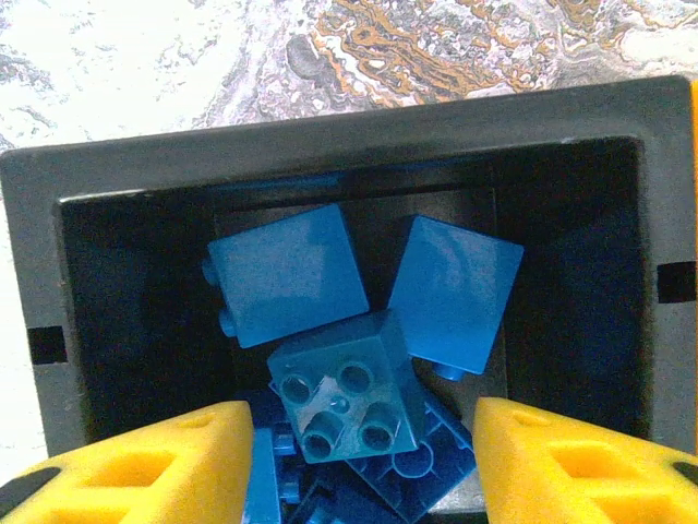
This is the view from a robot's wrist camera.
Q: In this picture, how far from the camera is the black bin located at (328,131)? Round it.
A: 7 cm
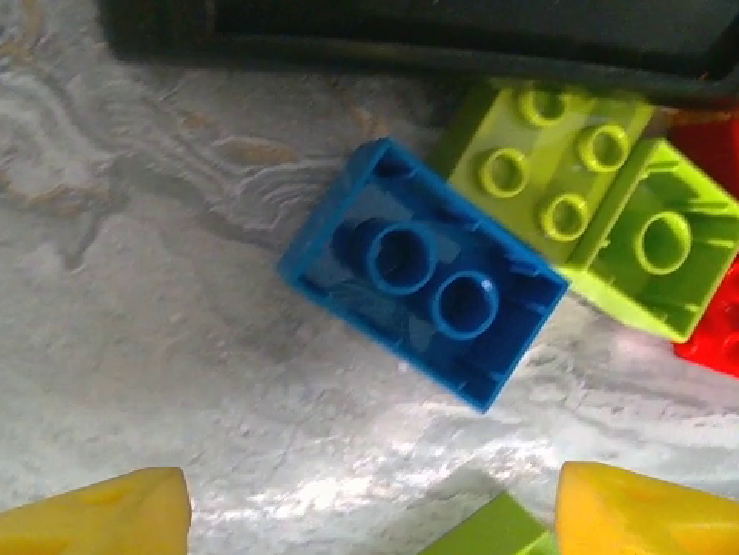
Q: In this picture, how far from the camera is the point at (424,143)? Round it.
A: 13 cm
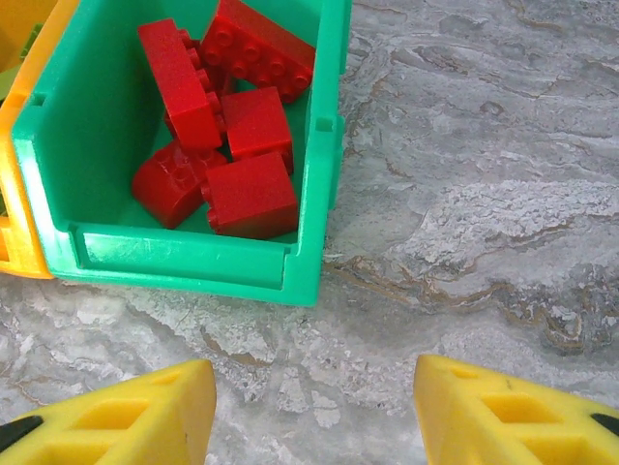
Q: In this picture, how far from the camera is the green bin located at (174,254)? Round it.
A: 16 cm
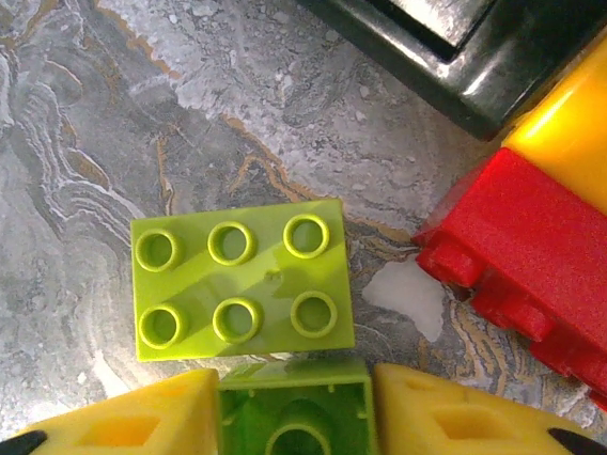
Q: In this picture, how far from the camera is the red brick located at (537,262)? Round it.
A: 7 cm
